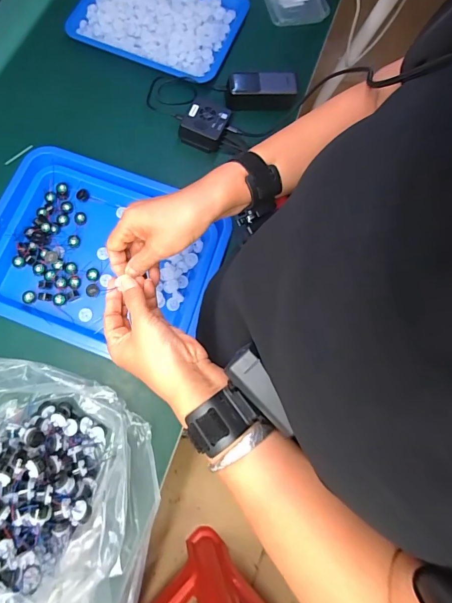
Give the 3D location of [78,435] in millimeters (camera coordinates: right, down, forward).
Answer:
(-217, 185, 534)

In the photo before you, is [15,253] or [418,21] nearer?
[15,253]

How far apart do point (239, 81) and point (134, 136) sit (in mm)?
225

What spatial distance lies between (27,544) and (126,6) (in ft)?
3.006

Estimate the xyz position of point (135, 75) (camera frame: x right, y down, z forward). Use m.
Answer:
(-0.183, -0.458, 0.667)

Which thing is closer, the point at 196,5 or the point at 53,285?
the point at 53,285

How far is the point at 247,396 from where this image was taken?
0.325 m

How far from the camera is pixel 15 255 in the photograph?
1.819ft

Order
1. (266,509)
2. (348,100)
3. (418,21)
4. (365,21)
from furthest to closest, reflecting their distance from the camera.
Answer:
(418,21) → (365,21) → (348,100) → (266,509)

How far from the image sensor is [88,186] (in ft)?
1.937

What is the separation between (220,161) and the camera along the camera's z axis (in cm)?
68.5

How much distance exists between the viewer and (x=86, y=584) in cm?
44.7

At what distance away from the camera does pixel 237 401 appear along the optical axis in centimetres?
32.8

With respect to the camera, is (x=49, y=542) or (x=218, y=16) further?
(x=218, y=16)

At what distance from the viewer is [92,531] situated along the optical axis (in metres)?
0.482

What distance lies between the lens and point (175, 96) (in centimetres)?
67.5

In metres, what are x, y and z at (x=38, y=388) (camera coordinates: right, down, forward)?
(-0.277, 0.123, 0.525)

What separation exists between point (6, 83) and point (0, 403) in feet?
1.996

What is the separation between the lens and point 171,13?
26.01 inches

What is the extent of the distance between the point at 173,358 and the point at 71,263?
1.102 ft

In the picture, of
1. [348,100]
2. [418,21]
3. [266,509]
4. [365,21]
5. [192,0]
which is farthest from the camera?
[418,21]

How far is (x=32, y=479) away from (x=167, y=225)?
0.376 metres

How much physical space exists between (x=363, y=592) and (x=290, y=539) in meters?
0.045
